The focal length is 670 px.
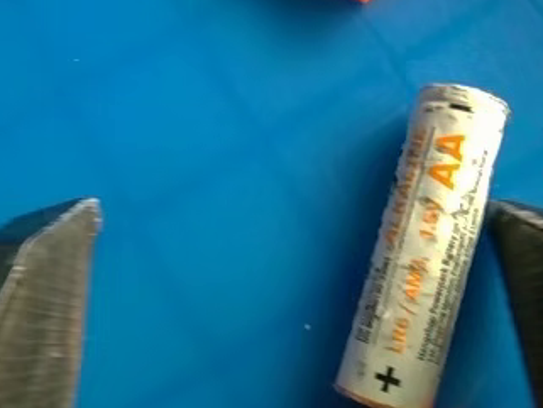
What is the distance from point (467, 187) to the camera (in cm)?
9.8

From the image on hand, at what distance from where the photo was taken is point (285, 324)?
0.11 meters

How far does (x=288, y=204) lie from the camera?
112 millimetres

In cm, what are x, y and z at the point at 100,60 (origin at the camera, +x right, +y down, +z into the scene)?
(-3.1, -2.6, 11.8)

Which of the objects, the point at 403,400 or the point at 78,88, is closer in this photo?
the point at 403,400

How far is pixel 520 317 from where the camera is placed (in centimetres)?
9.2

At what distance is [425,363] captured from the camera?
9.5 cm

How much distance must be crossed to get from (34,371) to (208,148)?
0.05 m

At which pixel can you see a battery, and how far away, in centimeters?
(423, 251), 9.7 centimeters

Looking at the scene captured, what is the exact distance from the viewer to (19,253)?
7.5 centimetres

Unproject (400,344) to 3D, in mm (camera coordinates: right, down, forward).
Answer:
(18, 19, 95)

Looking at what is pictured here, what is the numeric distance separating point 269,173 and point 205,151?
12mm

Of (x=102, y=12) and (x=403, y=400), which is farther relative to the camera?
(x=102, y=12)

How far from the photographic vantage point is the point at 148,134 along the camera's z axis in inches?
4.55

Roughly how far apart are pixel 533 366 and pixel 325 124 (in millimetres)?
49

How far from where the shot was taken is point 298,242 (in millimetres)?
111

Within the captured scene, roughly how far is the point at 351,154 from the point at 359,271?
0.02 metres
